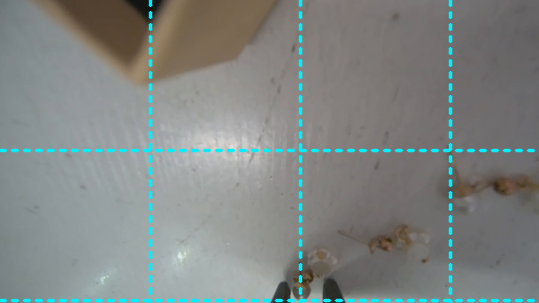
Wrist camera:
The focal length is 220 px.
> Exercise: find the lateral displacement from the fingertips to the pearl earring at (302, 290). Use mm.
right: 2
